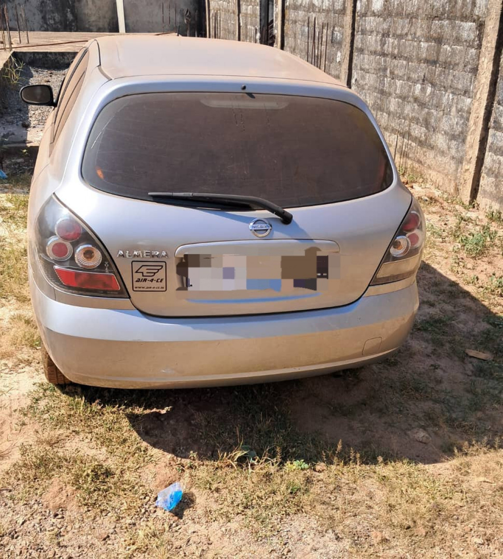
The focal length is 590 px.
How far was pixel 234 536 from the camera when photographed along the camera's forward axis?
7.70 feet

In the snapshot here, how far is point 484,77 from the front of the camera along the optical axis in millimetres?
5812

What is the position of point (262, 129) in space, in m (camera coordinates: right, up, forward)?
(0.05, 0.66, 2.61)

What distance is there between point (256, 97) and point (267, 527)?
1.85 meters

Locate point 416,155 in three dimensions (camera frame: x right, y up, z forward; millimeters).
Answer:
(2005, 1511, 7215)

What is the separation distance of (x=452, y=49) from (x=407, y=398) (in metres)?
4.54

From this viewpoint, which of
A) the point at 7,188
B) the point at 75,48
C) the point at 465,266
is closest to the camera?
the point at 465,266

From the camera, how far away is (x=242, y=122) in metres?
2.60

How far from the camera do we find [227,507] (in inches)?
98.0

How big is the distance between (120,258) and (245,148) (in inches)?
28.1

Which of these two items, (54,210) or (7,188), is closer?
(54,210)

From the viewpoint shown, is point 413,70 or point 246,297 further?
point 413,70

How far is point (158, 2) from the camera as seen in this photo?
17484 mm

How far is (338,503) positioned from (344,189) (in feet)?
4.47

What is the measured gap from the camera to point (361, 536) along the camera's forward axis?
2.38 meters

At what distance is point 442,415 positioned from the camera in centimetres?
317

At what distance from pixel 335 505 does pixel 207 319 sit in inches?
37.9

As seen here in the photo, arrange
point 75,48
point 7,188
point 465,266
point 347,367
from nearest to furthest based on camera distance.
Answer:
point 347,367, point 465,266, point 7,188, point 75,48

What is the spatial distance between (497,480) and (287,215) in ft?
5.10

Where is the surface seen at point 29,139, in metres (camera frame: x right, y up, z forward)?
(-3.08, 1.94, 8.23)

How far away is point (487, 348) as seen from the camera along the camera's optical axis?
151 inches

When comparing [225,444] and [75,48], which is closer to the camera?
[225,444]

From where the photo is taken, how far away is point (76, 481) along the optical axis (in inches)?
100
